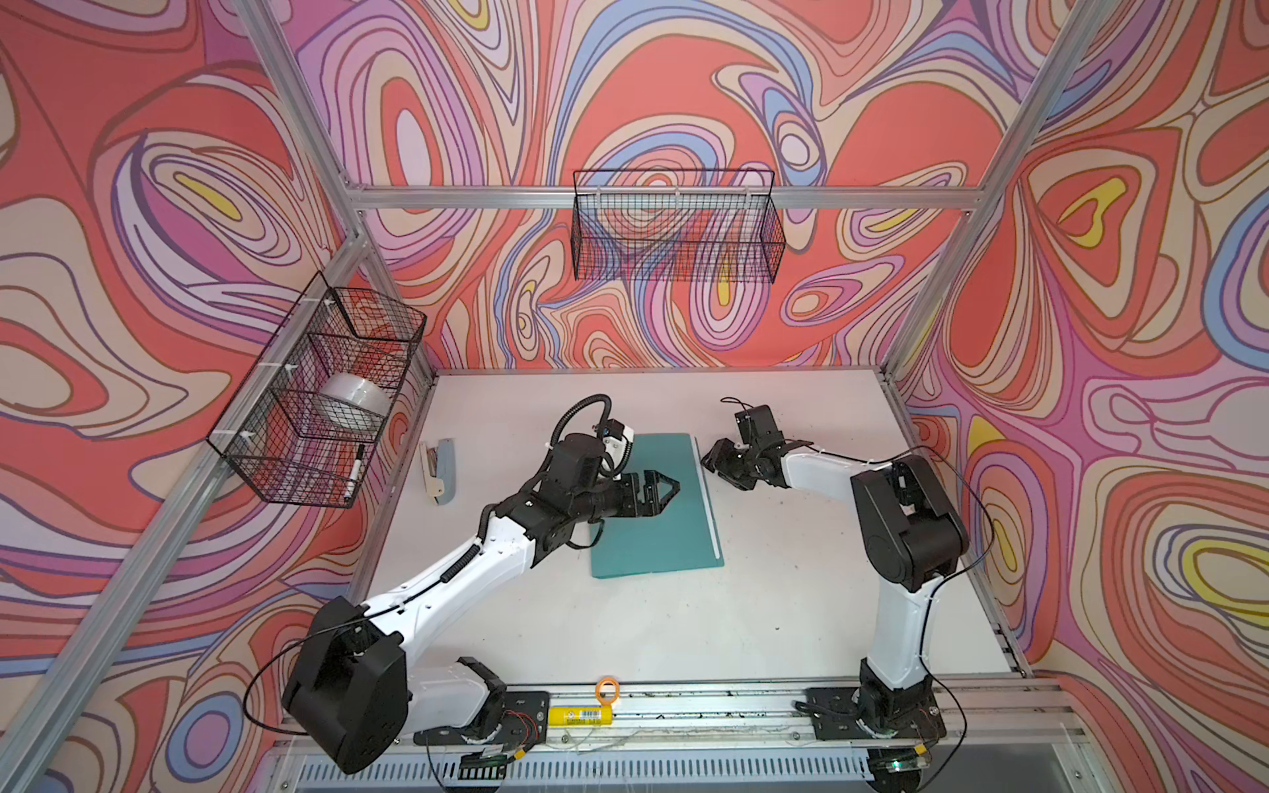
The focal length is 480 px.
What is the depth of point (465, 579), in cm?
49.0
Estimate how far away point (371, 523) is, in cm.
101.3
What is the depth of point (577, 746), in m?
0.723
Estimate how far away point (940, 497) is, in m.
0.556
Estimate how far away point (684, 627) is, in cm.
84.1
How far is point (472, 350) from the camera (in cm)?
122.2
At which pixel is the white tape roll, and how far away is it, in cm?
(365, 392), 77.2 cm
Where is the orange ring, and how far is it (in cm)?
(604, 680), 77.3 cm
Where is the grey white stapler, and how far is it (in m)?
(439, 460), 1.025 m
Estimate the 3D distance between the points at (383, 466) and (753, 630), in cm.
83.5
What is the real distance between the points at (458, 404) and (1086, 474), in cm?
134.6
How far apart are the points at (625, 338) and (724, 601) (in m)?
0.656
